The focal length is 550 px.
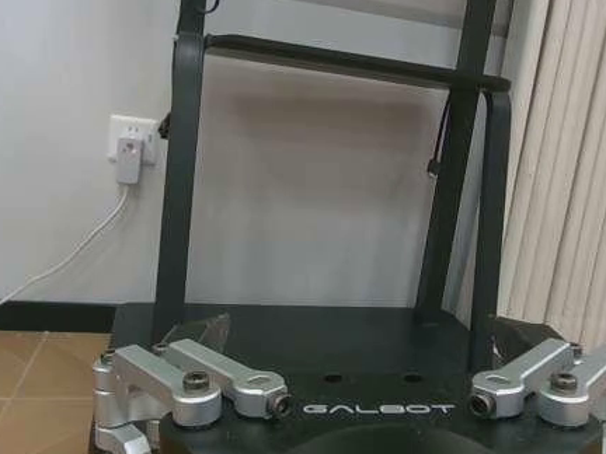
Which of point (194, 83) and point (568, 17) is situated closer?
point (194, 83)

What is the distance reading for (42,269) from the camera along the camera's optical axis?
107.5cm

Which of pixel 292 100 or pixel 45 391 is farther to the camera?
pixel 292 100

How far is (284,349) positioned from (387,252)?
359 mm

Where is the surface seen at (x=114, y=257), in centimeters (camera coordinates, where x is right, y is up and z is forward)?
(-36.7, -5.8, 109.2)

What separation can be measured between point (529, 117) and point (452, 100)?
0.155 metres

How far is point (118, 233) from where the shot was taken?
1.082 m

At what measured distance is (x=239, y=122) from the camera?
3.513 feet

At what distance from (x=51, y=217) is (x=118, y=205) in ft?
0.404

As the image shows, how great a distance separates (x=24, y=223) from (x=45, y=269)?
97mm

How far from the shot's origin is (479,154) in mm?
1117

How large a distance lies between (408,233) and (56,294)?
72.5 centimetres

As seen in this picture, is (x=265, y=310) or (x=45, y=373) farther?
(x=265, y=310)

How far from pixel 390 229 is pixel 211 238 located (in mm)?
381

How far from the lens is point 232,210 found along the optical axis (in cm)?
111.5

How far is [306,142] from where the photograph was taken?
110.5 centimetres

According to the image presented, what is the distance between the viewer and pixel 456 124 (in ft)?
3.405

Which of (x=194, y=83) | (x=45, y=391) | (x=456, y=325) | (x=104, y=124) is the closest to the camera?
(x=194, y=83)

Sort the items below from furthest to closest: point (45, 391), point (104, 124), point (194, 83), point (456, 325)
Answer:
1. point (456, 325)
2. point (104, 124)
3. point (45, 391)
4. point (194, 83)

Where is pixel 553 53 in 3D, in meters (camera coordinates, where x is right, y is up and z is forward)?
(0.473, 0.328, 0.997)

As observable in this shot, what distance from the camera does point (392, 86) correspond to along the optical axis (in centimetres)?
110.5

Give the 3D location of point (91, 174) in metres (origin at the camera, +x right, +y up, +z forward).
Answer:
(-0.395, 0.100, 1.044)

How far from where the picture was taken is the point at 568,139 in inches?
41.20
